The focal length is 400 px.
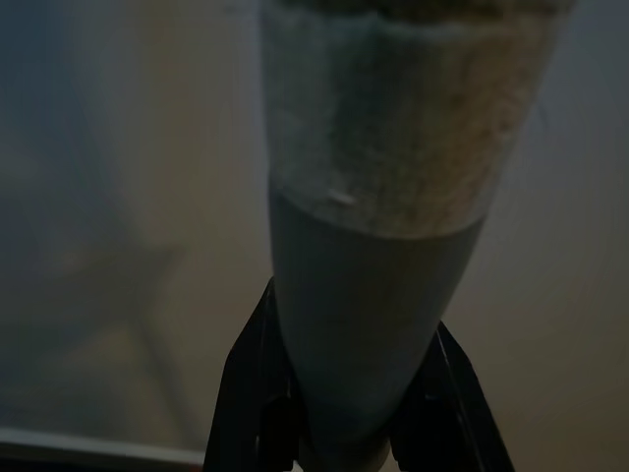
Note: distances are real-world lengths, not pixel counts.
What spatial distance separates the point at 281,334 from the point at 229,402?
0.044 feet

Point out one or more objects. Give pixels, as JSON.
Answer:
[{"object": "grey broom handle", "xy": [370, 285]}]

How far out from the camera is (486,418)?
6.4 centimetres

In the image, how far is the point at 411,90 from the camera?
0.053 metres

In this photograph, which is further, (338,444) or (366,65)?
(338,444)

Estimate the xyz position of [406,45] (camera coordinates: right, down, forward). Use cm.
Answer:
(1.1, -2.4, 5.0)

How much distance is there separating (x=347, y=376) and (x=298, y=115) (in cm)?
4.2

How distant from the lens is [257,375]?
6.5 cm

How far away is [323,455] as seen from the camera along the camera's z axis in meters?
0.075

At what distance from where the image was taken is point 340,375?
0.064 metres

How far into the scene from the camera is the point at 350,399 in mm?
66

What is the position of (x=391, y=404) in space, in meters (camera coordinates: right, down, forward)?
(0.013, 0.029, 0.068)

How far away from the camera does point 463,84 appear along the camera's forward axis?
57 millimetres

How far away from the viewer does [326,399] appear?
0.066m

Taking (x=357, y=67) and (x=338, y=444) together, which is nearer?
(x=357, y=67)

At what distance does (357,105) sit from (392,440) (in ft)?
0.196
